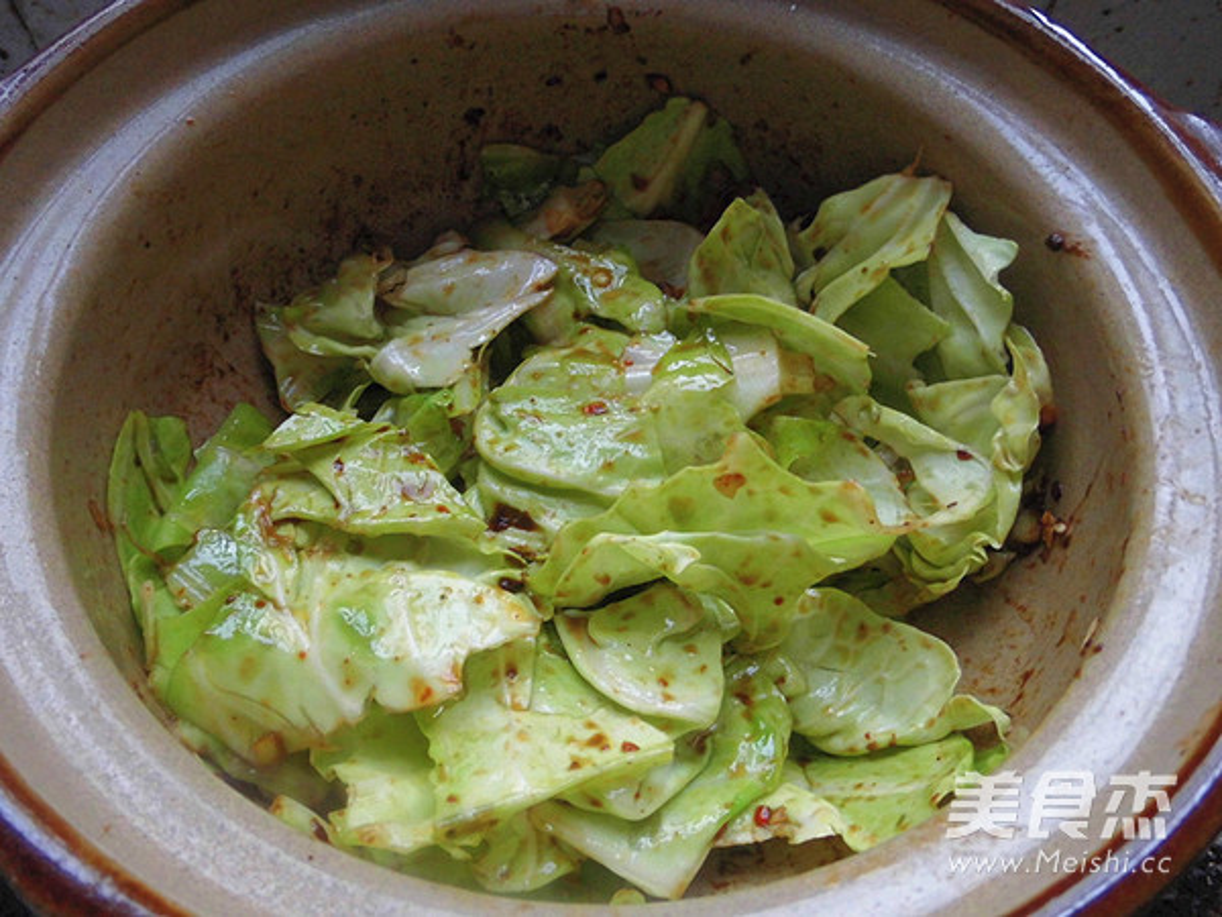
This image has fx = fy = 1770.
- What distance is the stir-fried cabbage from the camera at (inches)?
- 12.8 inches
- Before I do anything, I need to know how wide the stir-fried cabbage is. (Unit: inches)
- 7.1 inches
